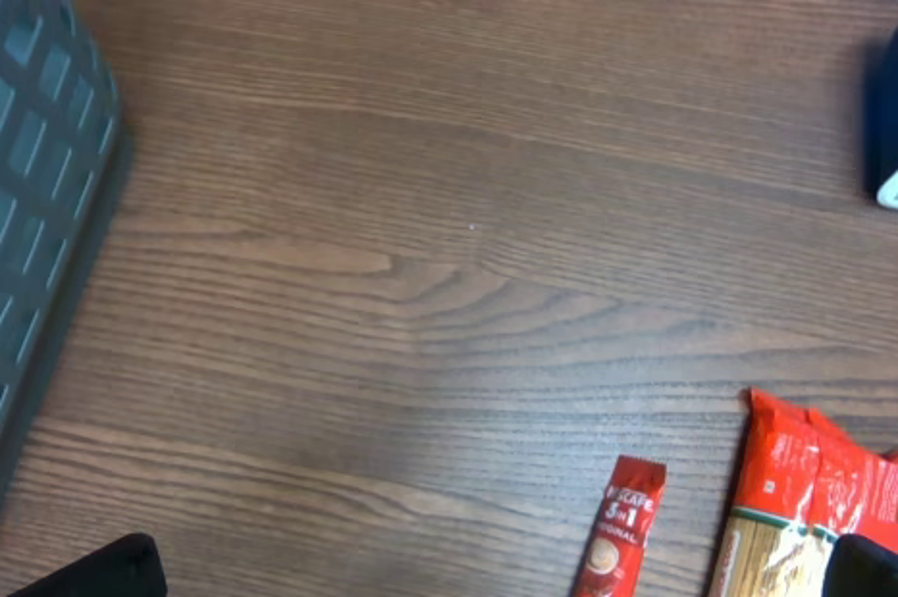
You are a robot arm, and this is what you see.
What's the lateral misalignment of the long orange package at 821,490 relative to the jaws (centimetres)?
Right 16.8 centimetres
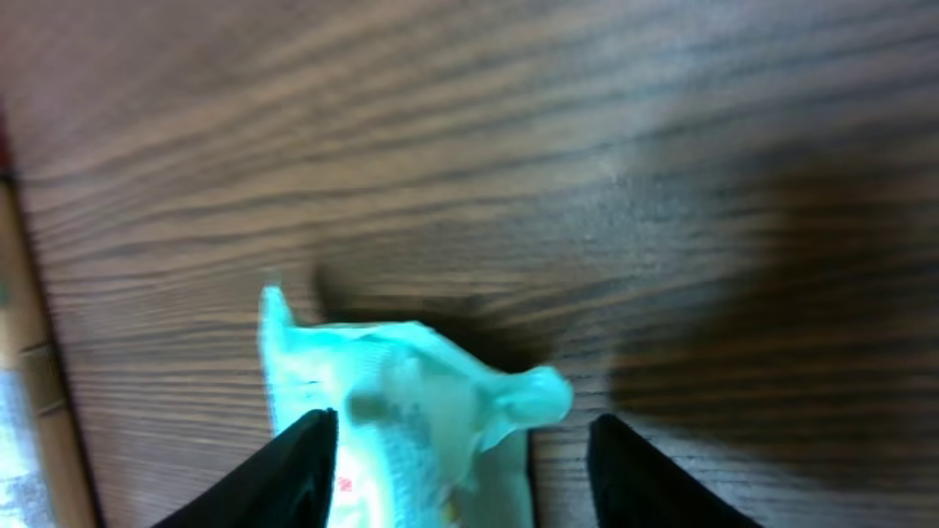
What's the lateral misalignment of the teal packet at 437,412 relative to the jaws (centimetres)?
Left 0.6 centimetres
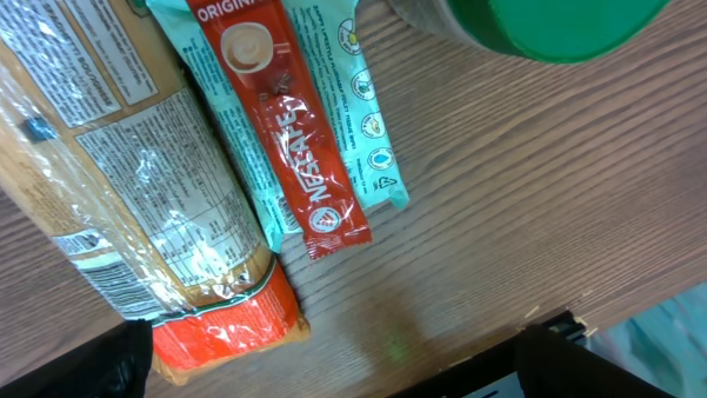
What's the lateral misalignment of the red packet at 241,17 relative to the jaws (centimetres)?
Left 3.1 centimetres
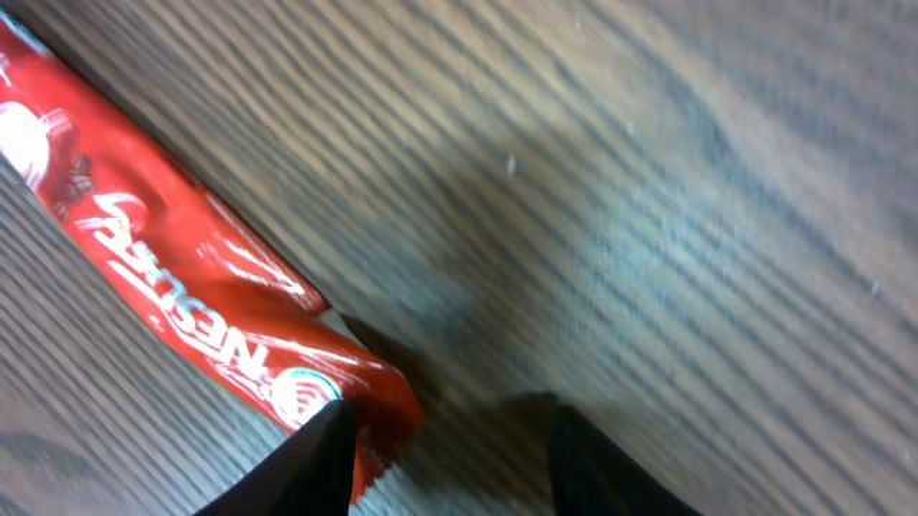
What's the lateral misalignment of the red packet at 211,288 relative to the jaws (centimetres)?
Left 5.5 centimetres
